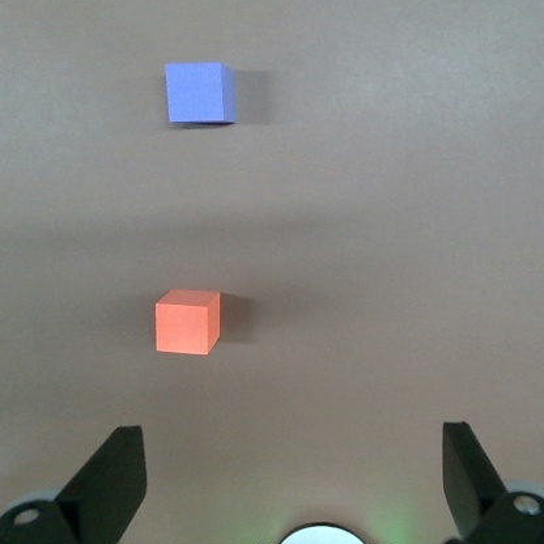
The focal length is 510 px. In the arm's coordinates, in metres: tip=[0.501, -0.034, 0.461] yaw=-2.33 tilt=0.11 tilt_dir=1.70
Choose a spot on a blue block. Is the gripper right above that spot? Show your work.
Blue block: at (200, 88)
Going straight down, the gripper lands at: (341, 219)
Error right in the image ≈ -0.143 m
Error up in the image ≈ 0.151 m
Image right, in the arm's axes = (cos(yaw), sin(yaw)) = (cos(-2.33), sin(-2.33)) = (-0.688, -0.725)
Image up, in the arm's axes = (-sin(yaw), cos(yaw)) = (0.725, -0.688)
Move = error right × image right + error up × image up = -0.143 × (-0.688, -0.725) + 0.151 × (0.725, -0.688) = (0.208, 0.000) m
New position = tip + move = (0.501, -0.034) + (0.208, 0.000) = (0.709, -0.034) m
Distance to move = √(0.208² + 0.000²) = 0.208 m
Lined up (within 0.02 m)? 0.208 ≥ 0.02, so no
